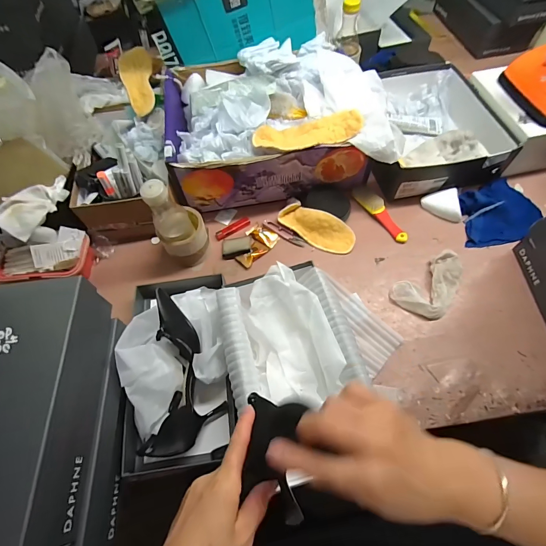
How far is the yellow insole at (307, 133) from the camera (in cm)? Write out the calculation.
Endpoints: (251, 142), (364, 122)
Real size ≈ 21.2 cm
Size in the image = √((364 - 251)² + (142 - 122)²) = 115 px
Focal length ≈ 330 px
Depth = focal length × real size / size in the image = 330 × 21.2 / 115 = 60.8 cm
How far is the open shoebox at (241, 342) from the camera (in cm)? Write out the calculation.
Endpoints: (135, 426), (383, 325)
Real size ≈ 42.2 cm
Size in the image = √((383 - 135)² + (426 - 325)²) = 268 px
Depth = focal length × real size / size in the image = 330 × 42.2 / 268 = 52.0 cm
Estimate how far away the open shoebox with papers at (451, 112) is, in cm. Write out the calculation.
Endpoints: (370, 159), (513, 159)
Real size ≈ 32.9 cm
Size in the image = 513 - 370 = 143 px
Depth = focal length × real size / size in the image = 330 × 32.9 / 143 = 75.9 cm
